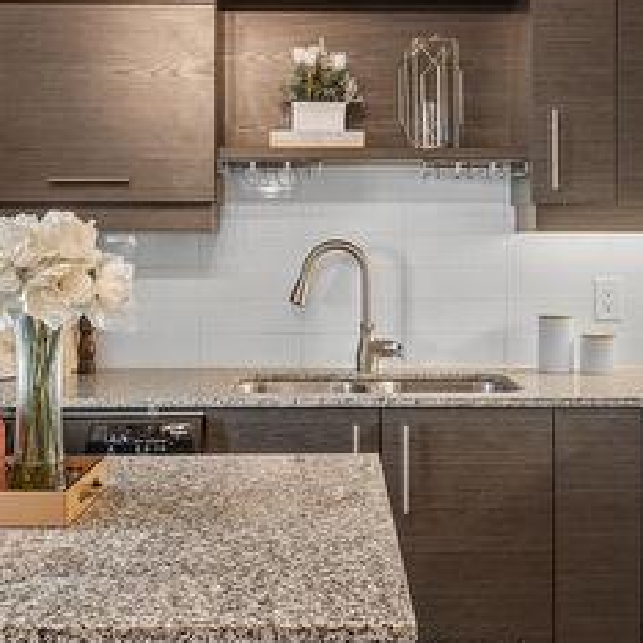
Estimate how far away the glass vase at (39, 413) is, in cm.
154.7
